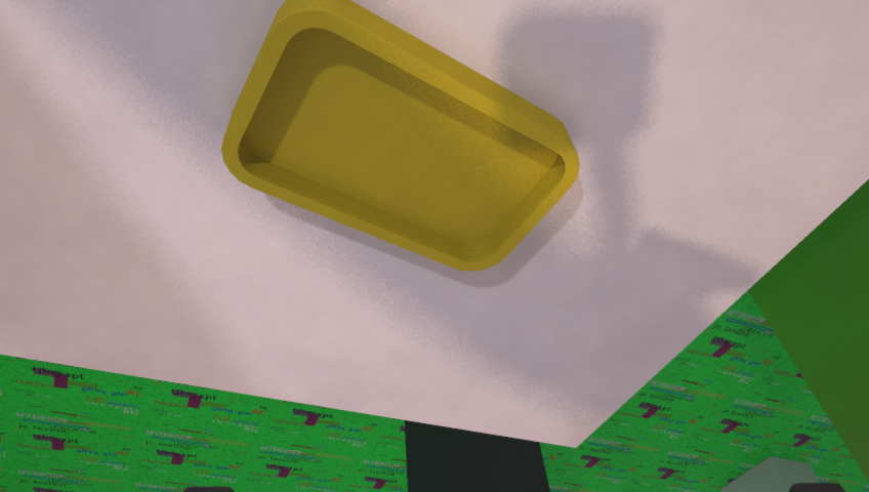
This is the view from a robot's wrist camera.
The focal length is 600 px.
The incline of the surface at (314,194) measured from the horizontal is 89 degrees.
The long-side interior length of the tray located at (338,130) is 0.108 meters.
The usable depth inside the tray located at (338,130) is 0.012 meters.
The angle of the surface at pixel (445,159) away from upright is 90 degrees.
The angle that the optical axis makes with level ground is 47 degrees.
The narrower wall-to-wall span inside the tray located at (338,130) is 0.061 meters.
